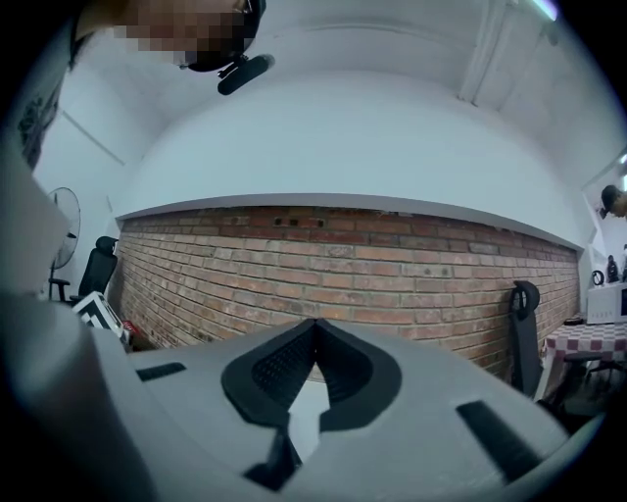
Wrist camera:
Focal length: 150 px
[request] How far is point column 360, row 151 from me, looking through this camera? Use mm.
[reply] Point column 360, row 151 sits about 536 millimeters away.
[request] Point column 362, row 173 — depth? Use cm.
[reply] It's about 50.0 centimeters away.
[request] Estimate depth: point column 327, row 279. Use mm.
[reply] Estimated at 547 millimeters.
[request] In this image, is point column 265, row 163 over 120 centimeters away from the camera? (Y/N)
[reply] N
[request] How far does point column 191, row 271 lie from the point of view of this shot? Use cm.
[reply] 65.0 centimeters, roughly.
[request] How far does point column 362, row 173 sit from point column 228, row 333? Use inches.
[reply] ~33.3 inches
